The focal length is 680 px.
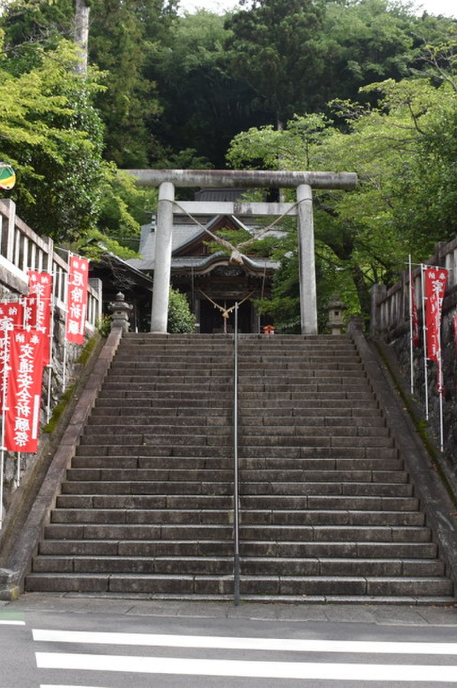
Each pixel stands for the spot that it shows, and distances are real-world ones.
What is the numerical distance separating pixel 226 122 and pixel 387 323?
29.9 metres

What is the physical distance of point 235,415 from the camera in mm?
9531

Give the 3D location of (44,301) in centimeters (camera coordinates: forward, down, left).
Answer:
(998, -63, 271)

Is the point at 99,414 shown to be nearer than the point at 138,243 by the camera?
Yes

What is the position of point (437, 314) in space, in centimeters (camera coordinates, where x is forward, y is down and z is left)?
(1063, -46, -328)

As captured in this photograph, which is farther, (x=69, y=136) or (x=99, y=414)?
(x=69, y=136)

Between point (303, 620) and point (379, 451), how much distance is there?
3.98 m

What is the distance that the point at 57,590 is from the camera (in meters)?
7.69

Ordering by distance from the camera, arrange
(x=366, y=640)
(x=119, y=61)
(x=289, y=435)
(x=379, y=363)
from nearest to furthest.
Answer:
1. (x=366, y=640)
2. (x=289, y=435)
3. (x=379, y=363)
4. (x=119, y=61)

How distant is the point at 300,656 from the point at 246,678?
735 mm

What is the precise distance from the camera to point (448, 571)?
7953 millimetres

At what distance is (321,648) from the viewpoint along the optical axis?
575 cm

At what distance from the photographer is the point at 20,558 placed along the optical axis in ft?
25.8

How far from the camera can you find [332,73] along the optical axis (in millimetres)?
35062

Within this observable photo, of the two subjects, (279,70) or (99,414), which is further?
(279,70)

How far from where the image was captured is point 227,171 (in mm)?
16828

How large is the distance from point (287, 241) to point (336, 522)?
1216 cm

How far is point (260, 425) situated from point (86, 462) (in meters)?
2.82

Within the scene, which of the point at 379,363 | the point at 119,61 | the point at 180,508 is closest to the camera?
the point at 180,508

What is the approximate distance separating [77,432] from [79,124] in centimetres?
807

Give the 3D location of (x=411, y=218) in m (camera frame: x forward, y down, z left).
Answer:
(12.79, -2.38, -3.45)

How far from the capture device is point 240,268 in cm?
2684

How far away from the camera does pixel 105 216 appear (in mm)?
30016
